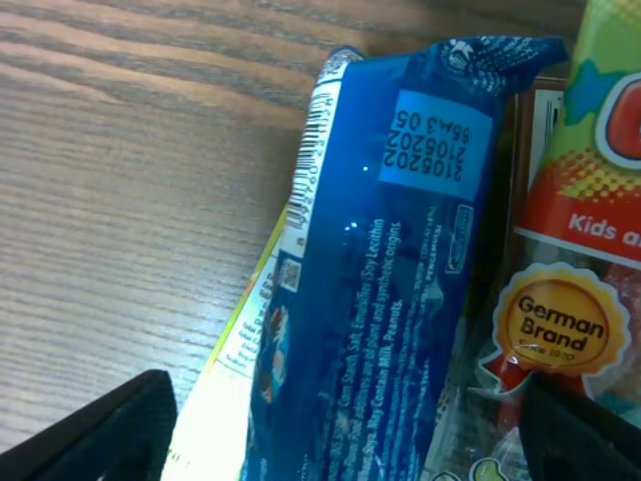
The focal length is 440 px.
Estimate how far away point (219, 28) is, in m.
0.15
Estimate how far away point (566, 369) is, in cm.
8.3
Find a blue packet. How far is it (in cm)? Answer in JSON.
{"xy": [391, 175], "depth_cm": 8.1}
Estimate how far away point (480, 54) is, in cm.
8.2
